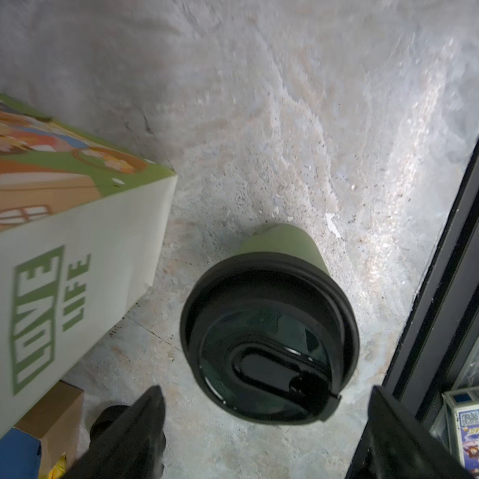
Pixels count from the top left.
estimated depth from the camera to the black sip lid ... 0.115 metres
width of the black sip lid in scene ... 0.079 metres
